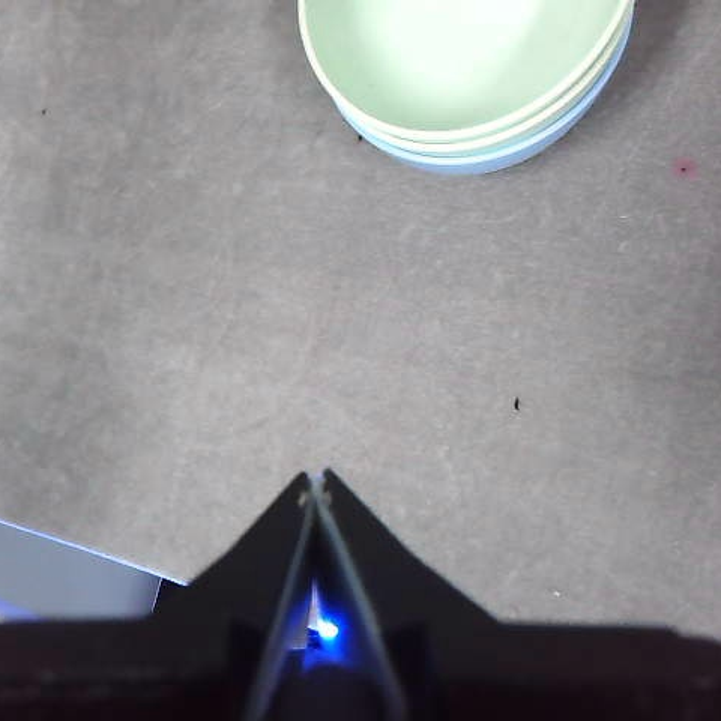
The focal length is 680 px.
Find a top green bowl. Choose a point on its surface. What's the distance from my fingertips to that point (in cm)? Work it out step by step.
Where the fingertips would meet: pixel (316, 488), depth: about 13.4 cm
Top green bowl: pixel (430, 71), depth: about 35.4 cm
Ahead = object depth - fingertip depth = 35.4 - 13.4 = 22.0 cm
Right of the fingertips: about 5.9 cm
Down from the fingertips: about -17.6 cm
Total distance = sqrt(ahead^2 + right^2 + down^2) = sqrt(22.0^2 + 5.9^2 + (-17.6)^2) = 28.8 cm
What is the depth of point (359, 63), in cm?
32.3
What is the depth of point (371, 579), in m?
0.089
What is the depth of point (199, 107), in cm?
40.6
